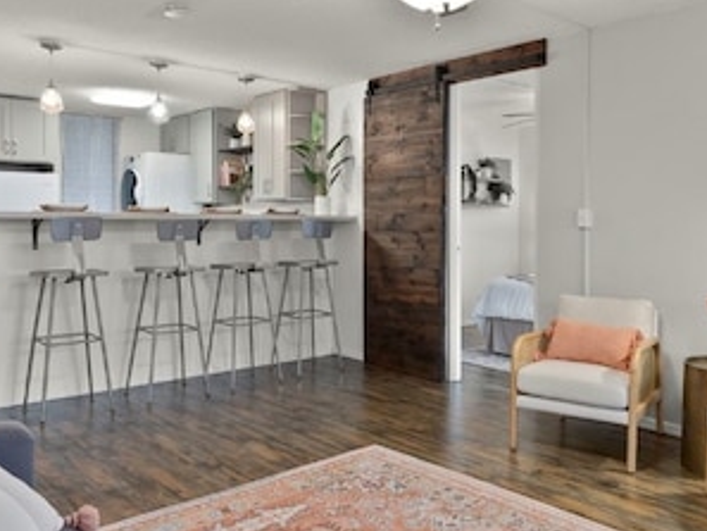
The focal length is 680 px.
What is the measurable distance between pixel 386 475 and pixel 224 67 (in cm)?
373

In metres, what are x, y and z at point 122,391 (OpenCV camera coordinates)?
(-1.64, 0.90, 5.22)

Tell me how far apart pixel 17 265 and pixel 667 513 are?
13.9 feet

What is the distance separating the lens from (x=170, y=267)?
5.51m

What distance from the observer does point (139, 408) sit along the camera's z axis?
15.6 ft

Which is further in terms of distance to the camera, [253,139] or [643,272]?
[253,139]

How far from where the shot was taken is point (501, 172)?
805 centimetres

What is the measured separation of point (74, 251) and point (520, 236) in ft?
16.9

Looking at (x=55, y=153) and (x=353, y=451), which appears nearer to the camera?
(x=353, y=451)

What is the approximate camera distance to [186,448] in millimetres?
3903

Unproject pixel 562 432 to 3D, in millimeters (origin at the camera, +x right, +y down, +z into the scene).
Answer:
(1264, 989, 4017)

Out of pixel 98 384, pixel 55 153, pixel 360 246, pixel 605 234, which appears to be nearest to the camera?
pixel 605 234

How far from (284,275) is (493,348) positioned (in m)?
2.10

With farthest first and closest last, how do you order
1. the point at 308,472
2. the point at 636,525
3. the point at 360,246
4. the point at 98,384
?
1. the point at 360,246
2. the point at 98,384
3. the point at 308,472
4. the point at 636,525

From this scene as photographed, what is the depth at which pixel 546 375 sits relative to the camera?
3.61 metres

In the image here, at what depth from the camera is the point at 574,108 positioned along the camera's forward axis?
4378 millimetres

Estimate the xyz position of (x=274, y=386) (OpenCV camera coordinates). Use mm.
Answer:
(-559, 898, 5273)

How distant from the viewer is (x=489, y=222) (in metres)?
8.01

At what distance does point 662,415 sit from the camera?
12.9ft

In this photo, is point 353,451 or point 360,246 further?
point 360,246

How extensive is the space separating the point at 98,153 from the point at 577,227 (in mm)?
6105

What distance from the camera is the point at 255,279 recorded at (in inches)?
235

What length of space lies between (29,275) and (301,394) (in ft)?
6.57
